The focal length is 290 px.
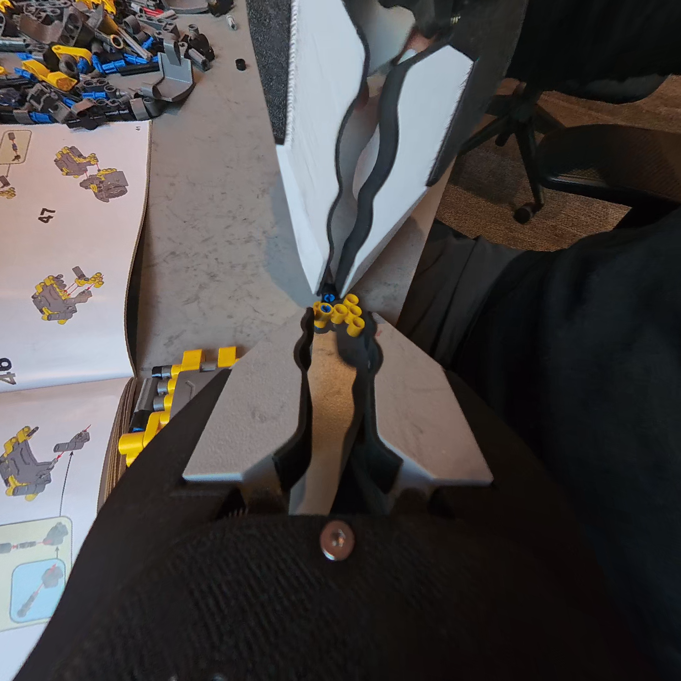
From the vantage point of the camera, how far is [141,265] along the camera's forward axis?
0.528ft

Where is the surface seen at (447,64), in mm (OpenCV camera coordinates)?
(37, -96, 100)

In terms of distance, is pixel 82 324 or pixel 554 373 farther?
pixel 554 373

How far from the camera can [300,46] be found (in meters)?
0.090

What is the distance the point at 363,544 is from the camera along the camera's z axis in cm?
4.9

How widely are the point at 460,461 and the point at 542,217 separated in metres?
1.372

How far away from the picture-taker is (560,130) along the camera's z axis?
0.295 m

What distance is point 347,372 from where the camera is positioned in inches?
5.89

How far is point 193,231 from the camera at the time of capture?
0.171 meters

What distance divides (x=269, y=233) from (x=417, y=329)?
0.164m

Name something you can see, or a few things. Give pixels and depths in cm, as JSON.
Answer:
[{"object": "office chair", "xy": [523, 154], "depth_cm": 102.7}, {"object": "small yellow beam", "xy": [341, 314], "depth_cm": 14.6}]

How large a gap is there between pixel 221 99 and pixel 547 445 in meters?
0.311

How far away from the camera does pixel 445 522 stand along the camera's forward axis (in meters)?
0.052

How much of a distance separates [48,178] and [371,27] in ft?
0.661

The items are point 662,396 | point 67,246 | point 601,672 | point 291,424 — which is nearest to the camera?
point 601,672

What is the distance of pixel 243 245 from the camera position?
0.171m

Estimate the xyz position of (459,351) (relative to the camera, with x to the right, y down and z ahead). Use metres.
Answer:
(0.106, 0.010, 0.254)

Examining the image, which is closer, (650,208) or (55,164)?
(55,164)
